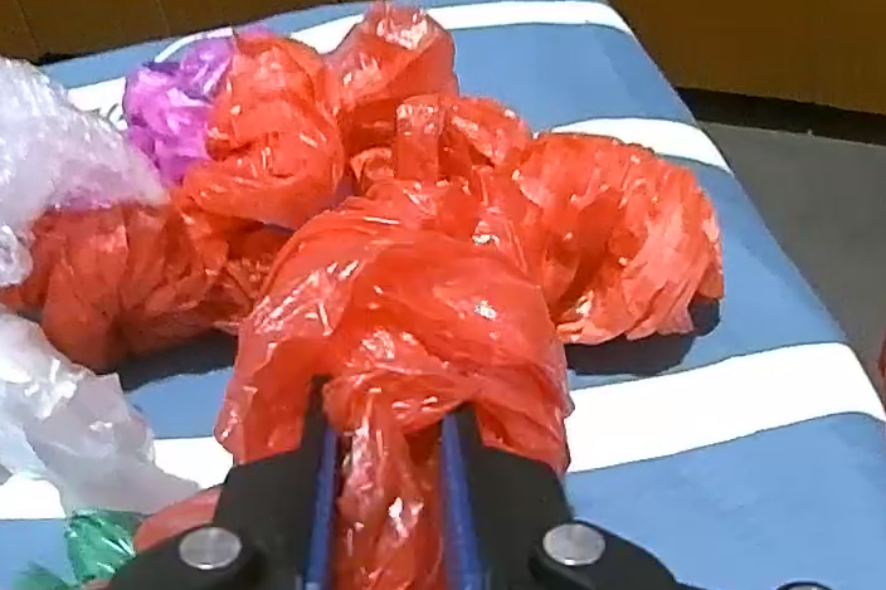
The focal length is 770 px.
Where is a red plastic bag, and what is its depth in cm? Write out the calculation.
Location: (628, 244)
Opposite edges: (600, 137), (646, 335)
Size in the image = sqrt((646 - 600)^2 + (335 - 137)^2) = 203 px
Actual size: about 6.0 cm
Distance from the camera = focal length * actual size / size in the image = 770 * 6.0 / 203 = 22.8 cm
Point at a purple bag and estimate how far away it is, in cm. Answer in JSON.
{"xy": [166, 96], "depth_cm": 30.0}
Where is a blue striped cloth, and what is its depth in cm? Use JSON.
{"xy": [733, 448], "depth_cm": 20.3}
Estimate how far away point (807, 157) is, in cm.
104.6
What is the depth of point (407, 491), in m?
0.103
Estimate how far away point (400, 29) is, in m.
0.268
